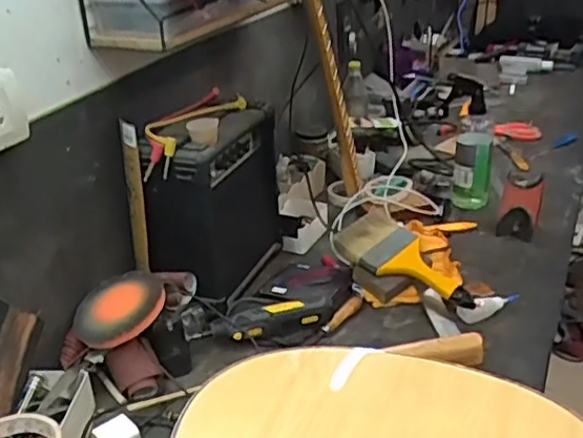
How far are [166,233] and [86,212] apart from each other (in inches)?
4.47

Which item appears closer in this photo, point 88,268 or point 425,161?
point 88,268

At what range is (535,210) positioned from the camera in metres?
1.123

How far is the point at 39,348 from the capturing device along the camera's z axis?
0.809 meters

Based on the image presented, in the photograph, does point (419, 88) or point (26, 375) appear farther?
point (419, 88)

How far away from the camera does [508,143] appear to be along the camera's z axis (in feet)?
5.023

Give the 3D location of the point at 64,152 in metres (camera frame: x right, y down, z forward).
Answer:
(-0.293, -0.085, 0.850)

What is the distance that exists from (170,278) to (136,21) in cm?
34.2

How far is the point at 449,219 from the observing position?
121.0 centimetres

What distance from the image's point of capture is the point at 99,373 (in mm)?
877

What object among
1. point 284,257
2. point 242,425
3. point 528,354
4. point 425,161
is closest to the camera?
point 242,425

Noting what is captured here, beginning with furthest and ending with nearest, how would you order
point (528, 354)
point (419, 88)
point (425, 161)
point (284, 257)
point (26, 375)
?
point (419, 88)
point (425, 161)
point (284, 257)
point (528, 354)
point (26, 375)

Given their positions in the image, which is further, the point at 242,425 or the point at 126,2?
the point at 126,2

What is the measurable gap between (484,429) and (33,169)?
59.1cm

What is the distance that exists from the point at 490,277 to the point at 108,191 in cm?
58.5

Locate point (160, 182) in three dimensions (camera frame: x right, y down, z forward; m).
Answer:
(-0.176, -0.048, 0.884)

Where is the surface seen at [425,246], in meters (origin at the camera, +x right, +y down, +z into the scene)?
(0.213, 0.045, 1.057)

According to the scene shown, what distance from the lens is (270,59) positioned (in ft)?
4.564

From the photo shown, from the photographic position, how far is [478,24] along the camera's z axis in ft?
8.580

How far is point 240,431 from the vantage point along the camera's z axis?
58.5cm

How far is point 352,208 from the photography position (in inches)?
47.16

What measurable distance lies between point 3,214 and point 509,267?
0.756 metres

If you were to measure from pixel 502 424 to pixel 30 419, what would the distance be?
1.594ft
